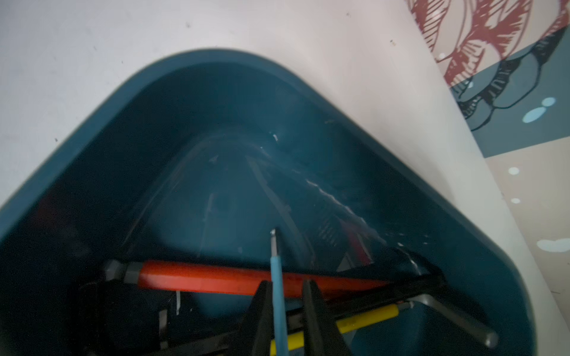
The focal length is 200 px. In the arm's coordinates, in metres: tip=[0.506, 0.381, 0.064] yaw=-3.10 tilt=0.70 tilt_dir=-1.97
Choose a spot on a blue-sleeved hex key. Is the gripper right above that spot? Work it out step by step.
Blue-sleeved hex key: pixel (277, 274)
Going straight down, the gripper lands at: (284, 287)
Offset right in the picture ≈ -0.001 m
Offset up in the picture ≈ 0.003 m
Picture right, in the arm's axes = (cos(yaw), sin(yaw)) = (cos(-3.10), sin(-3.10)) = (-0.999, -0.042)
Picture up, in the arm's axes = (-sin(yaw), cos(yaw)) = (0.042, -0.999)
Move = offset right * picture right + offset up * picture up = -0.001 * (-0.999, -0.042) + 0.003 * (0.042, -0.999) = (0.001, -0.003) m
Target = tip + move = (0.506, 0.381) + (0.001, -0.003) = (0.507, 0.378) m
Length of the move = sqrt(0.001^2 + (-0.003)^2) = 0.003 m
Lined up (within 0.02 m)? 0.003 < 0.02, so yes
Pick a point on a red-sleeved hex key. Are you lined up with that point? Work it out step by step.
Red-sleeved hex key: pixel (216, 276)
Going straight down, the gripper lands at: (284, 287)
Offset right in the picture ≈ -0.032 m
Offset up in the picture ≈ -0.001 m
Picture right, in the arm's axes = (cos(yaw), sin(yaw)) = (cos(-3.10), sin(-3.10)) = (-0.999, -0.042)
Picture up, in the arm's axes = (-sin(yaw), cos(yaw)) = (0.042, -0.999)
Move = offset right * picture right + offset up * picture up = -0.032 * (-0.999, -0.042) + (-0.001) * (0.042, -0.999) = (0.032, 0.002) m
Target = tip + move = (0.506, 0.381) + (0.032, 0.002) = (0.538, 0.383) m
Length of the move = sqrt(0.032^2 + 0.002^2) = 0.032 m
Lined up (within 0.02 m)? 0.032 >= 0.02, so no
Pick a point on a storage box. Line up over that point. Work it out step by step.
Storage box: pixel (216, 57)
Going straight down, the gripper lands at: (284, 287)
Offset right in the picture ≈ -0.037 m
Offset up in the picture ≈ 0.090 m
Picture right, in the arm's axes = (cos(yaw), sin(yaw)) = (cos(-3.10), sin(-3.10)) = (-0.999, -0.042)
Picture up, in the arm's axes = (-sin(yaw), cos(yaw)) = (0.042, -0.999)
Move = offset right * picture right + offset up * picture up = -0.037 * (-0.999, -0.042) + 0.090 * (0.042, -0.999) = (0.041, -0.088) m
Target = tip + move = (0.506, 0.381) + (0.041, -0.088) = (0.547, 0.293) m
Length of the move = sqrt(0.041^2 + (-0.088)^2) = 0.097 m
Lined up before the move (within 0.02 m)? 0.097 >= 0.02, so no
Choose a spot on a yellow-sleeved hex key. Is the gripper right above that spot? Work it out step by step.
Yellow-sleeved hex key: pixel (364, 317)
Going straight down, the gripper lands at: (284, 287)
Offset right in the picture ≈ 0.065 m
Offset up in the picture ≈ -0.031 m
Picture right, in the arm's axes = (cos(yaw), sin(yaw)) = (cos(-3.10), sin(-3.10)) = (-0.999, -0.042)
Picture up, in the arm's axes = (-sin(yaw), cos(yaw)) = (0.042, -0.999)
Move = offset right * picture right + offset up * picture up = 0.065 * (-0.999, -0.042) + (-0.031) * (0.042, -0.999) = (-0.066, 0.028) m
Target = tip + move = (0.506, 0.381) + (-0.066, 0.028) = (0.440, 0.409) m
Length of the move = sqrt((-0.066)^2 + 0.028^2) = 0.072 m
Lined up (within 0.02 m)? 0.072 >= 0.02, so no
